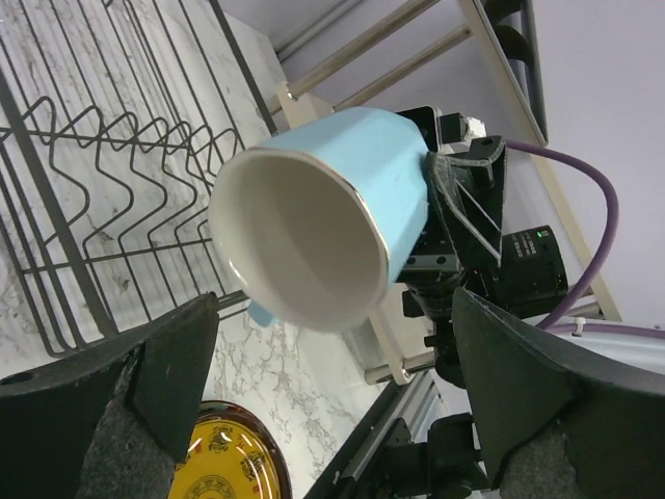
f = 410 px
more distant: the mug or the yellow plate	The yellow plate
the mug grip opening	4 in
